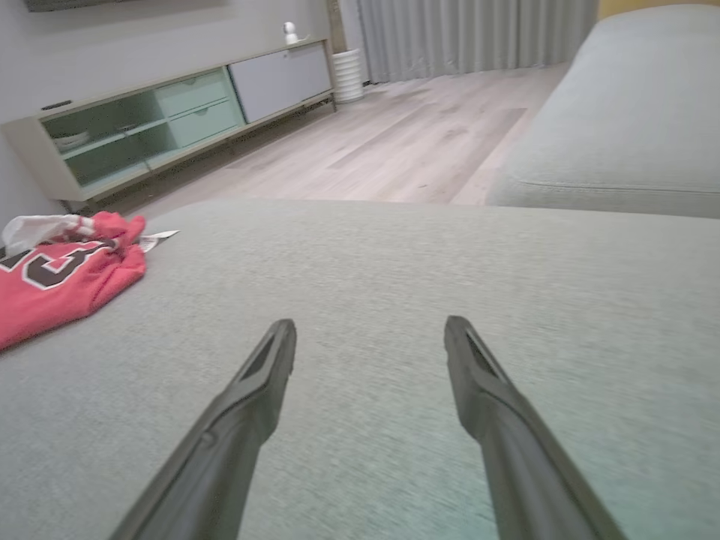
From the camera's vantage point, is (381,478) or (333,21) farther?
(333,21)

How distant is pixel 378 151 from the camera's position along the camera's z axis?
1848 millimetres

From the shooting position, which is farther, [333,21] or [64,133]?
[333,21]

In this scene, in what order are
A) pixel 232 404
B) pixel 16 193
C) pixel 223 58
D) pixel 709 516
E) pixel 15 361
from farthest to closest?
pixel 223 58, pixel 16 193, pixel 15 361, pixel 709 516, pixel 232 404

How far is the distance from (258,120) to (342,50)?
128.0 centimetres

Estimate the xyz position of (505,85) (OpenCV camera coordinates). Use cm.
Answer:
(99.9, -125.8, 260.0)

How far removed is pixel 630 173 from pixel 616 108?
19.6cm

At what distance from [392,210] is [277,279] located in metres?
0.148

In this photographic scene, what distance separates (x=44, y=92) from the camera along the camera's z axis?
172.9 cm

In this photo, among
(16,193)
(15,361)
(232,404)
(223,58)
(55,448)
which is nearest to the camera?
(232,404)

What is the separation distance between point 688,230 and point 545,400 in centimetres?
19.2

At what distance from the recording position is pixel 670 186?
38.3cm

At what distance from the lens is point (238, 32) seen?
2531 millimetres

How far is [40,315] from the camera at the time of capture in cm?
28.5

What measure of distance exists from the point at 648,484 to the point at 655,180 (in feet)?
1.289

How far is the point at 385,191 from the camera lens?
4.630ft

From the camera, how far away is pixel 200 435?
0.068m

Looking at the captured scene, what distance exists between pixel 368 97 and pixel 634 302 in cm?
340.8

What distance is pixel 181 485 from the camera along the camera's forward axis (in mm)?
60

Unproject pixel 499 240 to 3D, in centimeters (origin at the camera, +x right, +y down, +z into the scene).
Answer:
(10.2, -2.1, 27.1)

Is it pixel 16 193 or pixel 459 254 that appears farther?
pixel 16 193

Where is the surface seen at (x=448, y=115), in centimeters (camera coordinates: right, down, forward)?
(51.2, -88.5, 219.4)

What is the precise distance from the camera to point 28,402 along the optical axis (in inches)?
9.00
